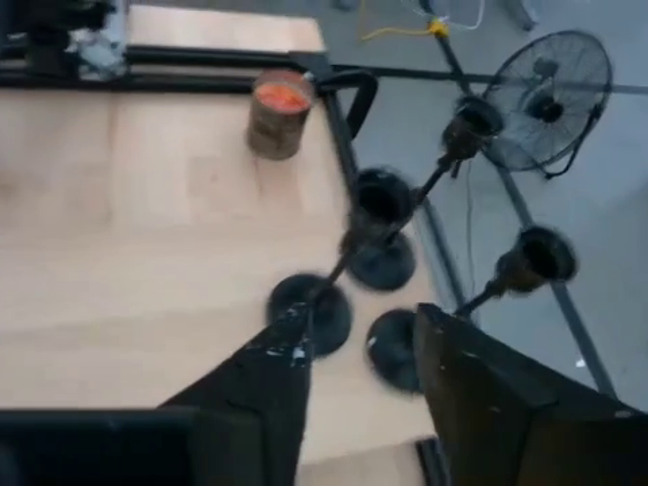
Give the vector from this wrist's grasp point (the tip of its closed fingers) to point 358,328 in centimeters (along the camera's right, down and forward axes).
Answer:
(1.8, 4.9, 24.1)

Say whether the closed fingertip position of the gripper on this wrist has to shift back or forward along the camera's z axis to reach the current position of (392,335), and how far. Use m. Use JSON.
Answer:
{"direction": "forward", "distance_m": 0.231}

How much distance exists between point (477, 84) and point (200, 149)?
197.0 centimetres

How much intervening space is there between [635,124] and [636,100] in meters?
0.23

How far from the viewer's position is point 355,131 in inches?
28.11

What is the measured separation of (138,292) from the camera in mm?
322

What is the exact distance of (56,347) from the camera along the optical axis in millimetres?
291

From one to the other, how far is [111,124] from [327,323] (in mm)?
417

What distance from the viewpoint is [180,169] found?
1.814 ft

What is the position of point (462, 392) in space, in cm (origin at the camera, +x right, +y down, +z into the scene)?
(2.5, 2.7, 7.8)

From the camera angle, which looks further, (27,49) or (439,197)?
(439,197)

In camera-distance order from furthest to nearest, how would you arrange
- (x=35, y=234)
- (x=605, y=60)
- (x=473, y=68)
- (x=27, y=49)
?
(x=473, y=68) > (x=605, y=60) > (x=27, y=49) > (x=35, y=234)

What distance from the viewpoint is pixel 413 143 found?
1880 millimetres

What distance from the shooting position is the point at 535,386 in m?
0.07

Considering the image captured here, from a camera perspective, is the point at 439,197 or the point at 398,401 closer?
the point at 398,401

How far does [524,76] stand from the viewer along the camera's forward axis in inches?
65.66

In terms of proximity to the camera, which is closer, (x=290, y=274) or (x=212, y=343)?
(x=212, y=343)

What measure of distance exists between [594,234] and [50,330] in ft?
6.86

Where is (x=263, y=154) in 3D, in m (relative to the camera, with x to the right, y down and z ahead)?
(-0.081, -0.118, 0.588)

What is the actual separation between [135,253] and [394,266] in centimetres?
20.9

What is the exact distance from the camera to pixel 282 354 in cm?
7.7

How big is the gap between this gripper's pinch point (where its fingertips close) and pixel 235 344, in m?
0.23

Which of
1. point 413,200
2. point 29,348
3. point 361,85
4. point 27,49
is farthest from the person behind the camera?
point 361,85

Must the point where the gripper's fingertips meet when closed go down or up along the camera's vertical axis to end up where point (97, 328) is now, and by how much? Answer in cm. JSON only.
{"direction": "down", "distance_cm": 4.1}

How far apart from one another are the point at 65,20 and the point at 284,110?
26.6 centimetres

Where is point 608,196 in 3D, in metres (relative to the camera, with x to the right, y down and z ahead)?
(1.314, -0.215, 2.034)

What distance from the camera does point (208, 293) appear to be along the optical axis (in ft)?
1.10
